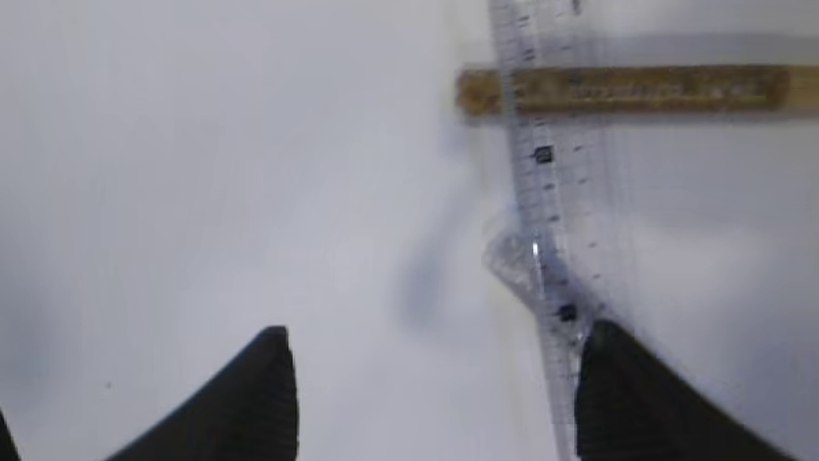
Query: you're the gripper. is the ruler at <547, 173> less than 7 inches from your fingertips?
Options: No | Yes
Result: Yes
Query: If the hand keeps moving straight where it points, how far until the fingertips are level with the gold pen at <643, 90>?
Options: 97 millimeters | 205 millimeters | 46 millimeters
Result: 97 millimeters
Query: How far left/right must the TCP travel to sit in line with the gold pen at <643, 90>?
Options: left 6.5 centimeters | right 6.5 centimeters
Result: right 6.5 centimeters
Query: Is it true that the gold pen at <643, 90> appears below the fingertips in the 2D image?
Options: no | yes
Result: no
